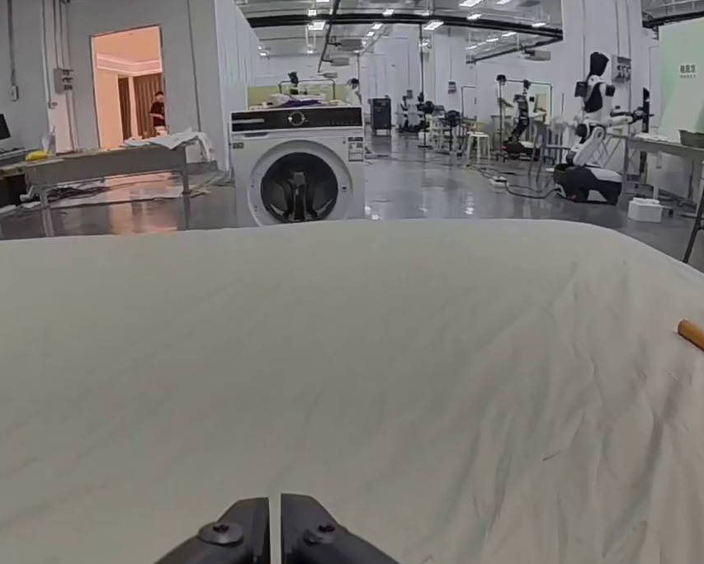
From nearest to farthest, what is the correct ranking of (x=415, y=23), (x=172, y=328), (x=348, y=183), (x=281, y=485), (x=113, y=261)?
(x=281, y=485) < (x=172, y=328) < (x=113, y=261) < (x=348, y=183) < (x=415, y=23)

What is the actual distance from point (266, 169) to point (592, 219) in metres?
3.122

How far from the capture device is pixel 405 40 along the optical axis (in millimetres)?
7252

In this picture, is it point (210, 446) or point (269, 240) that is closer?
point (210, 446)

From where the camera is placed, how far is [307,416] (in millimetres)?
365

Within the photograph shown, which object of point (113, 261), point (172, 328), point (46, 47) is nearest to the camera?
point (172, 328)

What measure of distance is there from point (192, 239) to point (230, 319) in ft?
1.439

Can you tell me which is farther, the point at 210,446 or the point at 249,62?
the point at 249,62

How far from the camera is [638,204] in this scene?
3.777 metres

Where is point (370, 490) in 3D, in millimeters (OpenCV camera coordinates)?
(15, 137, 292)

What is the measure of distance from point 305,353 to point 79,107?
23.912ft

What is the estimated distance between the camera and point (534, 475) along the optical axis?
30.2cm

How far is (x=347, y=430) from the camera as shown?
1.148 ft

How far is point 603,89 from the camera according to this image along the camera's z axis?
408.5 centimetres

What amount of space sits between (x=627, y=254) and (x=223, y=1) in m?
7.367

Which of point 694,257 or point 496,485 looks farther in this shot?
point 694,257

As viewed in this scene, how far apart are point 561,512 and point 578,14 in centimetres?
755.5

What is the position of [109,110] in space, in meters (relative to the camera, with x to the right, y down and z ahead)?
(-3.648, -2.701, 6.248)

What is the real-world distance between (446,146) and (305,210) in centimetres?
573.4

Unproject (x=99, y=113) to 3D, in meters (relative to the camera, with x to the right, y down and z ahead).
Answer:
(-3.741, -2.612, 6.109)

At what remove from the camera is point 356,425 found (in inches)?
14.06

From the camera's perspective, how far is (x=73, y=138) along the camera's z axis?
6.013 metres

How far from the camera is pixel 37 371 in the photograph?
1.327 ft
